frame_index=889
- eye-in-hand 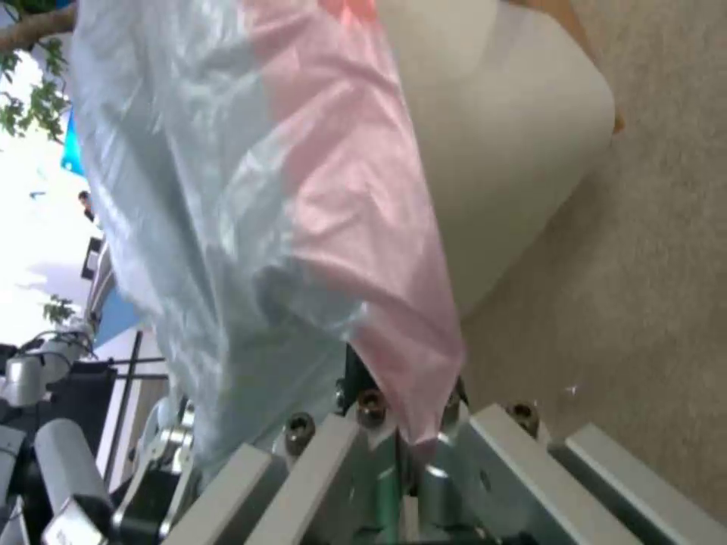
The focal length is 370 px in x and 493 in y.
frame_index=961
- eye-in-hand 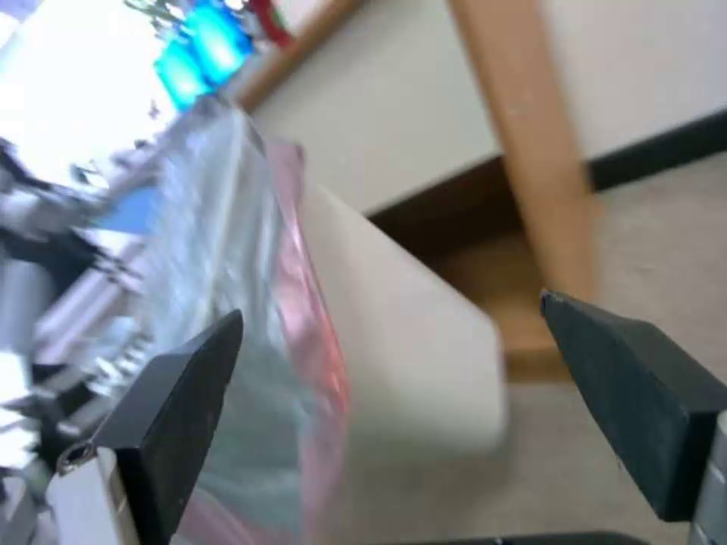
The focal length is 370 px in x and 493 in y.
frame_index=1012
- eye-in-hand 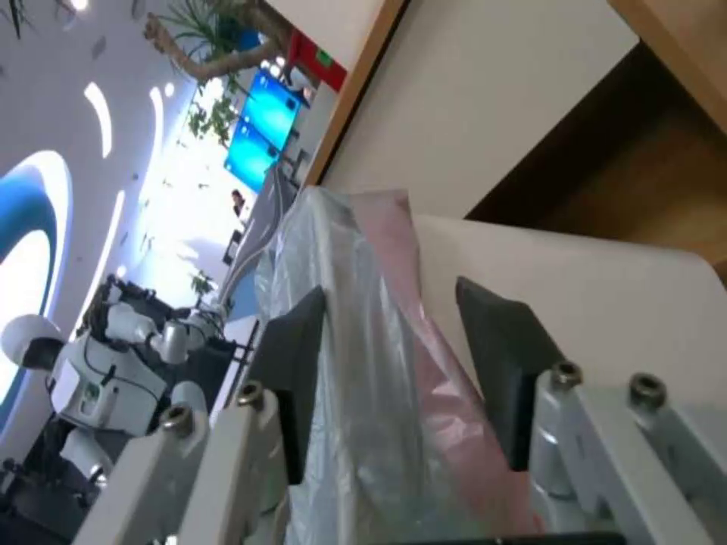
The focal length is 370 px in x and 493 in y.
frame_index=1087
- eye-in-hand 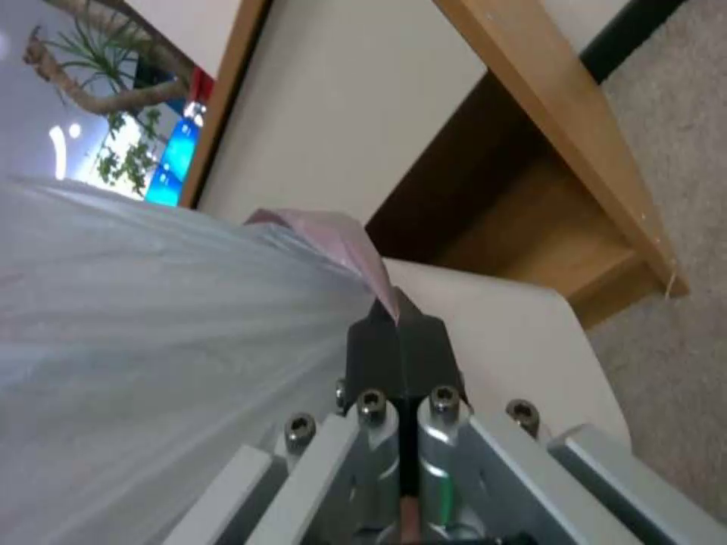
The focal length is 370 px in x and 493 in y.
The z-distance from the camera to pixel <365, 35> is 11.2 in.
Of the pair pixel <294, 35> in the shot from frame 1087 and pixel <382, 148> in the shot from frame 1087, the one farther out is pixel <382, 148> in the shot from frame 1087.
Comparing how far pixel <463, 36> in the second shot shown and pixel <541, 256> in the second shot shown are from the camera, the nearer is pixel <463, 36> in the second shot shown.
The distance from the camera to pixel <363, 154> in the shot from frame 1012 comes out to 15.9 in.
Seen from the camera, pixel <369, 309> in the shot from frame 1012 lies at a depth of 5.3 in.
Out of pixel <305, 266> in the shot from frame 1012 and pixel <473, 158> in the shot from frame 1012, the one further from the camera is pixel <473, 158> in the shot from frame 1012.
